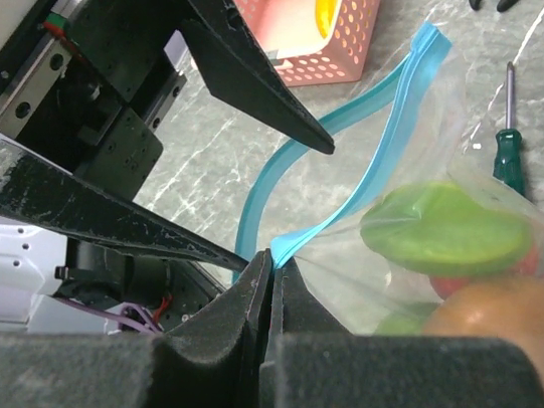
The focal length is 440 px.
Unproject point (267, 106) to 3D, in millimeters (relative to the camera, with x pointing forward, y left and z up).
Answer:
(211, 2, 47)

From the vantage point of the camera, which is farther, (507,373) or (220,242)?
(220,242)

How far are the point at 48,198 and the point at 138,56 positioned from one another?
0.221 feet

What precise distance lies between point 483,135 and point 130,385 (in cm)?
41.0

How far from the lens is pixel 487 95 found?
0.390 m

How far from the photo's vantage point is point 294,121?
211mm

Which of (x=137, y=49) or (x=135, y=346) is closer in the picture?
(x=135, y=346)

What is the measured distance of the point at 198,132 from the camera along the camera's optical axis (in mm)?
641

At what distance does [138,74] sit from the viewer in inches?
7.13

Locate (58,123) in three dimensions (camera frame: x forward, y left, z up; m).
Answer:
(0.171, 0.082, 0.031)

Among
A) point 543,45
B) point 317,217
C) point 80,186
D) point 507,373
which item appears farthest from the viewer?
point 317,217

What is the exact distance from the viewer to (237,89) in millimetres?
214

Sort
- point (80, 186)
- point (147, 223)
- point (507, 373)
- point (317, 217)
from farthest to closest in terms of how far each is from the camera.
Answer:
point (317, 217) → point (147, 223) → point (80, 186) → point (507, 373)

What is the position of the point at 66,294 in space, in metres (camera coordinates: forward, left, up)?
(0.463, 0.214, -0.095)

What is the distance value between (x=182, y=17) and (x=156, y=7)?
11mm

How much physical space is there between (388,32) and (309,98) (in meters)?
0.116

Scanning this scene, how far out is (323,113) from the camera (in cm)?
50.4

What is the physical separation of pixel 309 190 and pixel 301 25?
0.770 ft

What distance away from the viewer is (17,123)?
14.7 cm

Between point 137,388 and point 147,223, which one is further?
point 147,223

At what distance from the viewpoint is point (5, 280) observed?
16.98 inches

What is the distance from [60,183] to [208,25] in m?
0.082

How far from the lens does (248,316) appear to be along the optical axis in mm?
89
